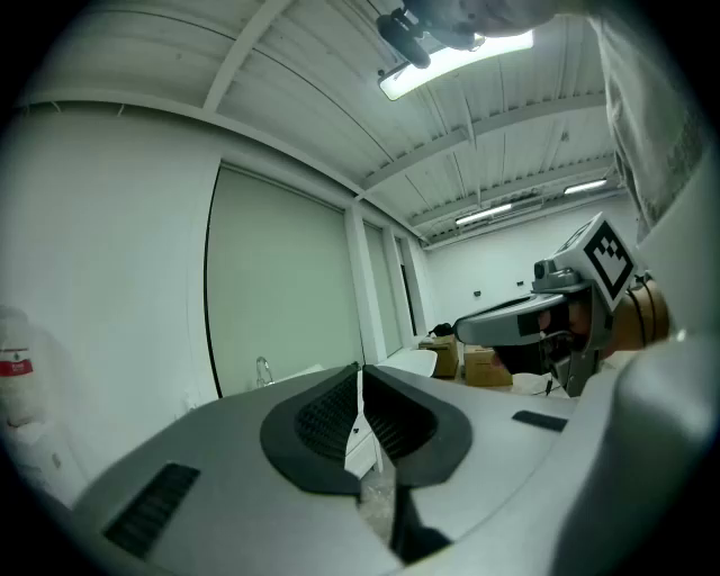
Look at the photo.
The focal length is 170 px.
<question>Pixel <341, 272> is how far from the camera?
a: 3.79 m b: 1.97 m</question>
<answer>b</answer>
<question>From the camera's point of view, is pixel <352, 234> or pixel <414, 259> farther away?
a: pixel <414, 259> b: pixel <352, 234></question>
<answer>a</answer>
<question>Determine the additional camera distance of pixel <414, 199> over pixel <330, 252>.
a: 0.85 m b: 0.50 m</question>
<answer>a</answer>
